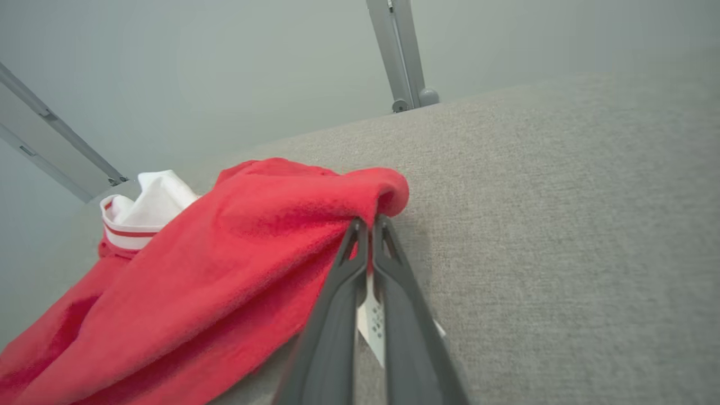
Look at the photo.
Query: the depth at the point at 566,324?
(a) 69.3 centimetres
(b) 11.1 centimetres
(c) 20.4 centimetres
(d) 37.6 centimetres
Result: (b)
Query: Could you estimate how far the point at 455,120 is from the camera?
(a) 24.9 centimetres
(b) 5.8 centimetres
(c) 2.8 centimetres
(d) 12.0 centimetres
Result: (a)
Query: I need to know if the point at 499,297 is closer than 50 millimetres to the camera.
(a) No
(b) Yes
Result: (a)
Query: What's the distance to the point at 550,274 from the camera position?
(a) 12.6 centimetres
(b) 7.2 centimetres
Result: (a)
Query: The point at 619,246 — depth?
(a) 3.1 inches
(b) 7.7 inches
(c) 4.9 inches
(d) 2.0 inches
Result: (c)
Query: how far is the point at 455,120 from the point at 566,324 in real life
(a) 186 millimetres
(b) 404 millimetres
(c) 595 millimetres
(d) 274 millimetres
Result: (a)
